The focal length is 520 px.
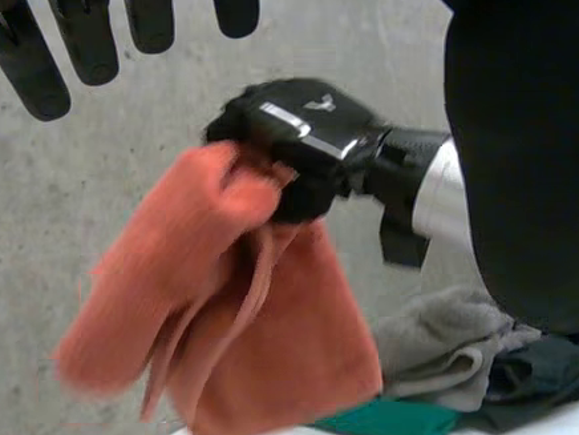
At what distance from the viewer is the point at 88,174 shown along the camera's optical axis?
740 mm

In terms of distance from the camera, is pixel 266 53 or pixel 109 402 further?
pixel 266 53

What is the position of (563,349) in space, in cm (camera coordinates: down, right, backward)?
(16.3, 33.8, -66.0)

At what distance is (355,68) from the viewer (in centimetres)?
127.9

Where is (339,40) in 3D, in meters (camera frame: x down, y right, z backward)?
(-0.410, 0.114, -1.236)

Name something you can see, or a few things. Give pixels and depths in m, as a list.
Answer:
- dark cloth (543, 371): 0.614 m
- flat green cloth (391, 421): 0.638 m

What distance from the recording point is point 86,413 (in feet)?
2.284

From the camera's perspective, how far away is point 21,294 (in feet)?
2.133

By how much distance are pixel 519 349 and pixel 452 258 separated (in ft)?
2.890

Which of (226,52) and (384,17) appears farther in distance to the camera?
(384,17)

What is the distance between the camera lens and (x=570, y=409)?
64.6 centimetres

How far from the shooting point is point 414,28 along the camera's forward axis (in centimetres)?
153.0

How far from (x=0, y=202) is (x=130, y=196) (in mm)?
192

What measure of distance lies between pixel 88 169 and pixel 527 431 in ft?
2.171

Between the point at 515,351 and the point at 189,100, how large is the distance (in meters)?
0.627

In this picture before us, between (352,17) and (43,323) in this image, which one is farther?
(352,17)

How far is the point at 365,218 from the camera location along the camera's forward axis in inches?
48.05

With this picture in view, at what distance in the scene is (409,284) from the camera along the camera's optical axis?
4.387 feet
